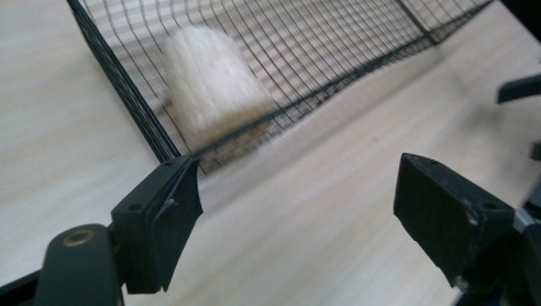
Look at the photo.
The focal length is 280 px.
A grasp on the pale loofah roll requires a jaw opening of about 57 mm.
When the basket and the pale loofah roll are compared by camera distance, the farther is the basket.
